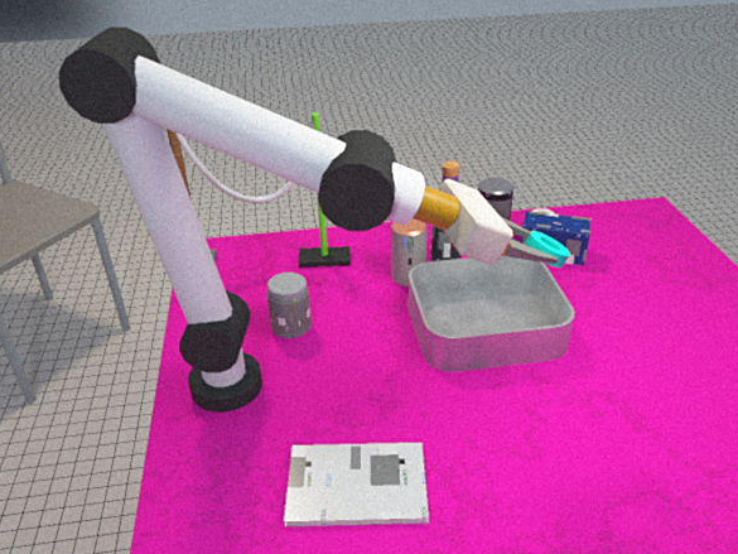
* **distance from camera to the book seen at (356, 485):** 3 feet.
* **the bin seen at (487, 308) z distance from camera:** 4 feet.
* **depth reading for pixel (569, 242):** 4 feet.
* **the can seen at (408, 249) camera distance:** 4 feet.
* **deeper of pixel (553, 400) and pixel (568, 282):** Pixel (568, 282).
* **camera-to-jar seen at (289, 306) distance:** 4 feet.
